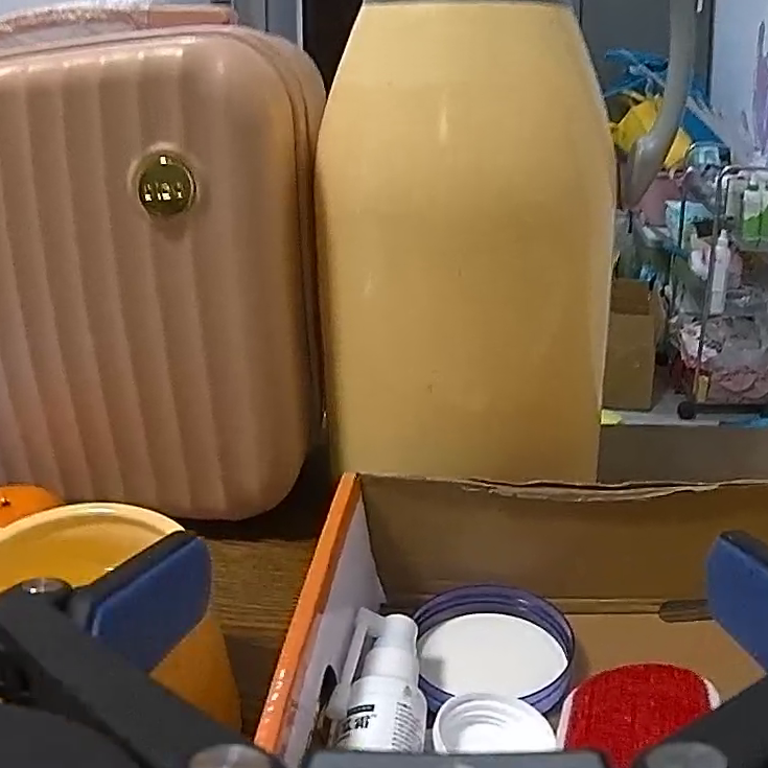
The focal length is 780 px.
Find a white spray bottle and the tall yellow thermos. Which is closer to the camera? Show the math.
White spray bottle: at (384, 700), depth ≈ 23.3 cm
Tall yellow thermos: at (465, 235), depth ≈ 31.1 cm
Compare the depths: 23.3 < 31.1
Closer to the camera: white spray bottle
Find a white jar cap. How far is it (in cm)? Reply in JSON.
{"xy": [493, 723], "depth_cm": 24.7}
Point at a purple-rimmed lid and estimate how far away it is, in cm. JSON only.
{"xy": [493, 643], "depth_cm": 29.6}
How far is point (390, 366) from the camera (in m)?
0.336
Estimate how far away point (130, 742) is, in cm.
6.1
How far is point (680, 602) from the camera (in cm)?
32.3
